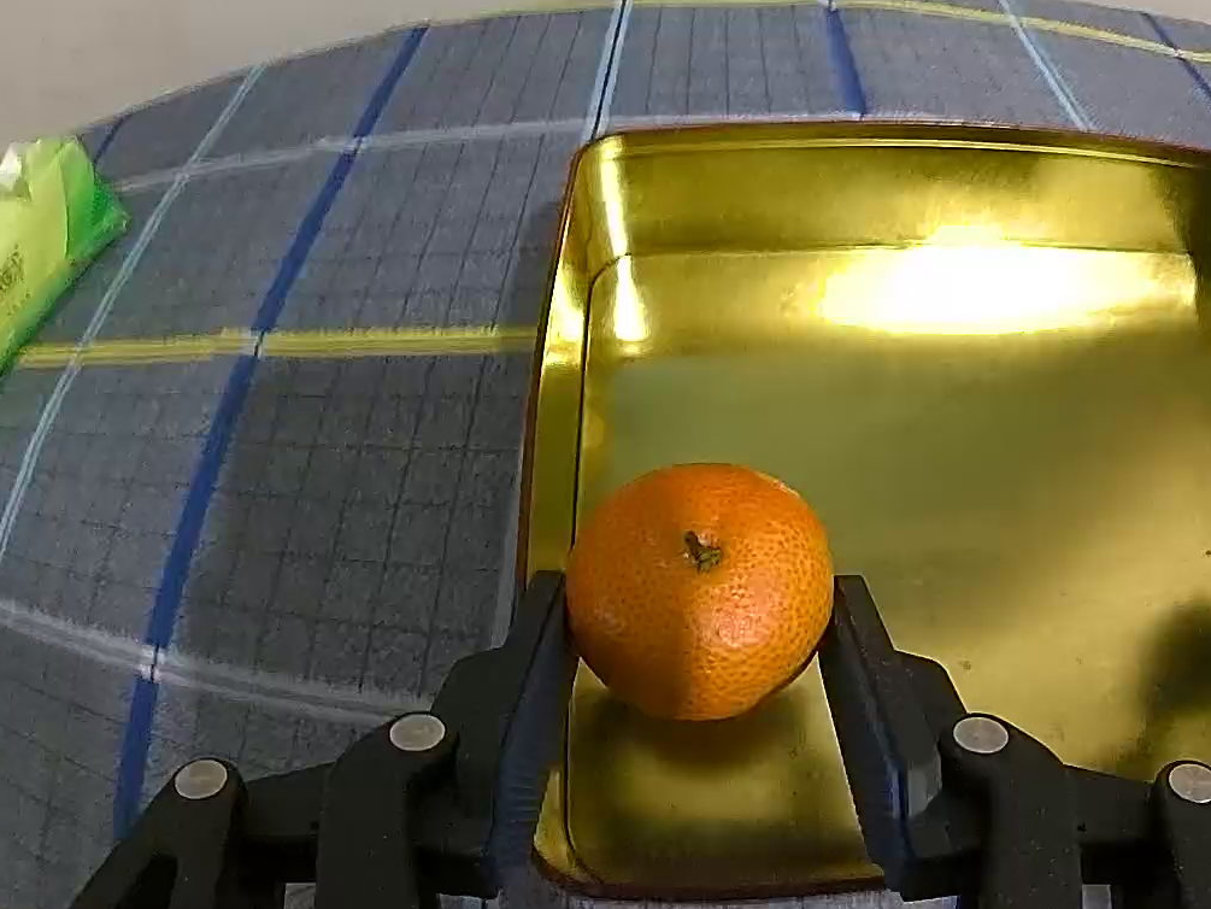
### How far should the jaws open to grab the orange?
About 3.9 cm.

### How long would a straight line from the orange @ x=701, y=572 to the gold tin tray @ x=1063, y=386 be?
About 14.8 cm.

### Figure out whether the gold tin tray or the orange is nearer the camera.
The orange.

